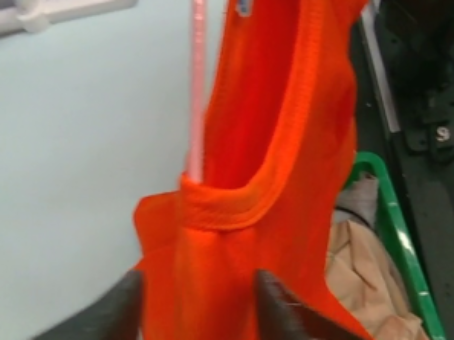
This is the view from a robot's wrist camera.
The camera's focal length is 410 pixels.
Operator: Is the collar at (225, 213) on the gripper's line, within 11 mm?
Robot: no
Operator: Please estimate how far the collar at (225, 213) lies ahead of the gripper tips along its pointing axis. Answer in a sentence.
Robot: The fingertips would draw level with the collar at (225, 213) after a forward move of 11 mm.
